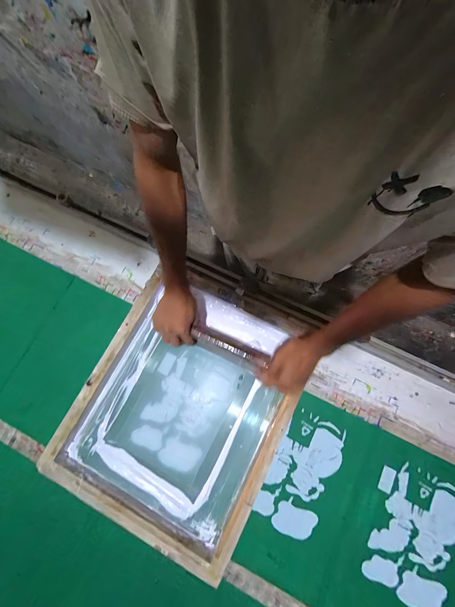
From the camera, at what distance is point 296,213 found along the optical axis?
288mm

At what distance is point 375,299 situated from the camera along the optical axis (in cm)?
40.7

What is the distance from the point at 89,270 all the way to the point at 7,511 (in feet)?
3.080

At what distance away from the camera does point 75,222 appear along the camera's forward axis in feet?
2.396

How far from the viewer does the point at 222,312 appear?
0.625 meters

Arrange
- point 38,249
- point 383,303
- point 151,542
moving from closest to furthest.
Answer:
1. point 383,303
2. point 151,542
3. point 38,249

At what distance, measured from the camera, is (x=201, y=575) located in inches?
18.84

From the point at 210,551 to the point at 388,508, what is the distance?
408 millimetres

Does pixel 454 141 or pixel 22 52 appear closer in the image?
pixel 454 141

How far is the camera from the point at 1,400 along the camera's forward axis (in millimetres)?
655

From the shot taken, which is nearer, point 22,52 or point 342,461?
point 342,461

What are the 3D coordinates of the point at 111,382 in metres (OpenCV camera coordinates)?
(-0.294, 0.200, 0.618)

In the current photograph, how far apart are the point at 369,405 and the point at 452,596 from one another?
0.389 meters

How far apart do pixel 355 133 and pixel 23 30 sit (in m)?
1.298

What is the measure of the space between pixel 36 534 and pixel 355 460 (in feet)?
3.429

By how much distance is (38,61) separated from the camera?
36.32 inches

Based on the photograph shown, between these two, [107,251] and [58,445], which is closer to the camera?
[58,445]

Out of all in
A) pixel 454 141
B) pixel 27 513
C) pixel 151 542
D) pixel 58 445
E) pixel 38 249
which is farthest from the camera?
pixel 27 513

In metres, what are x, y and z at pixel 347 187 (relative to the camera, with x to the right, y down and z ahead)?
(0.103, -0.100, 0.210)

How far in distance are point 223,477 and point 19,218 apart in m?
0.906

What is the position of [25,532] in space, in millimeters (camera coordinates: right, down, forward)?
(-687, 779, 834)

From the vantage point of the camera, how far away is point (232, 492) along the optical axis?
553 millimetres

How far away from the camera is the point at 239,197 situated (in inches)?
12.49
